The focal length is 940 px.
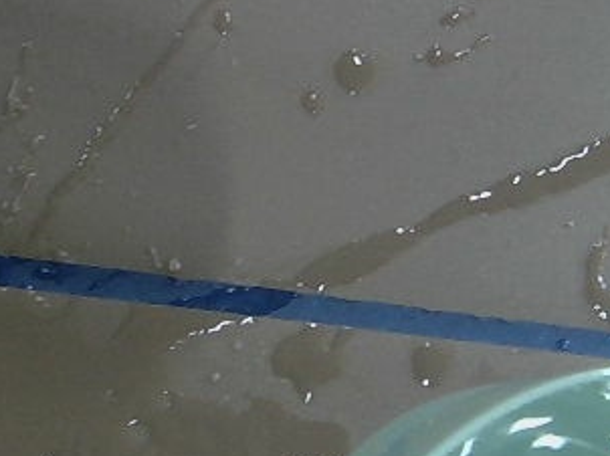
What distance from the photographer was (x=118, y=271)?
0.965 feet

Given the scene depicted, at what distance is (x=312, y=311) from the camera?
31.9 centimetres

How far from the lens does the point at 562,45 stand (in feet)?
1.159

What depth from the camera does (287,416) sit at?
317 mm

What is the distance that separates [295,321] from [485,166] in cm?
9.0

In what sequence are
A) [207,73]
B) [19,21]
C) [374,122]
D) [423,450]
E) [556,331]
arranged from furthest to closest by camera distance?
[556,331] > [374,122] > [207,73] > [19,21] > [423,450]

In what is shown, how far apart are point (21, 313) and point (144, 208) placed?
51mm

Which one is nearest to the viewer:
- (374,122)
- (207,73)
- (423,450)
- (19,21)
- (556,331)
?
(423,450)

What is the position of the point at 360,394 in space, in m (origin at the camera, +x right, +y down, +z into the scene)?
(0.019, 0.057, 0.326)

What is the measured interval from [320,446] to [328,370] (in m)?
0.026

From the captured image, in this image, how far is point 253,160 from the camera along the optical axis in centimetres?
31.0

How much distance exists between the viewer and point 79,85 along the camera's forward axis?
0.945 feet

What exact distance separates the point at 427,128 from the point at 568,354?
10.1 centimetres

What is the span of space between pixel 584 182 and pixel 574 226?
0.055ft

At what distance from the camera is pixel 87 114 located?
0.949 ft

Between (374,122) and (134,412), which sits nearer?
(134,412)

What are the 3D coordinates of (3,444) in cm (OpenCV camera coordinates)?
(-9.3, 6.7, 28.2)

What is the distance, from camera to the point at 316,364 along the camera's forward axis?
32.0 centimetres

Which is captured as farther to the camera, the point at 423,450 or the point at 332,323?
the point at 332,323

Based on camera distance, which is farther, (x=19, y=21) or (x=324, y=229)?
(x=324, y=229)

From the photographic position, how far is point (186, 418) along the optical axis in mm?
304

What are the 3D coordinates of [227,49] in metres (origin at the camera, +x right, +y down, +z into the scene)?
(-0.025, -0.058, 0.305)

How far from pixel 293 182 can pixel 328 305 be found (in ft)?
0.143
